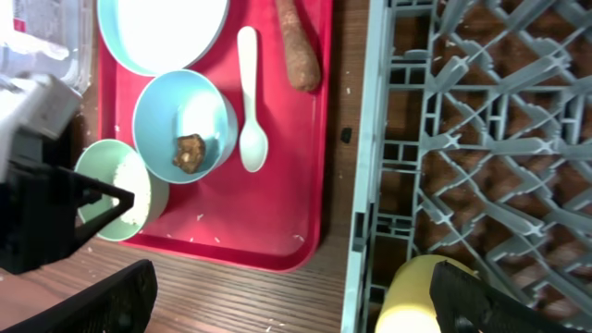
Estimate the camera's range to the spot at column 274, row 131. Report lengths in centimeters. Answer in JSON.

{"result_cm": 33.1}

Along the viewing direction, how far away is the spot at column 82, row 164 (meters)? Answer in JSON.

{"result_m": 0.358}

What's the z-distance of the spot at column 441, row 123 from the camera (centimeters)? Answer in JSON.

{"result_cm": 27.7}

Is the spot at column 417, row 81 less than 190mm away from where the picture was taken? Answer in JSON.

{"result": false}

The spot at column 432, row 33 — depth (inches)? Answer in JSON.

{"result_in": 10.6}

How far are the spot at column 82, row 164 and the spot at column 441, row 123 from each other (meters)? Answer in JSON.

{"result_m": 0.401}

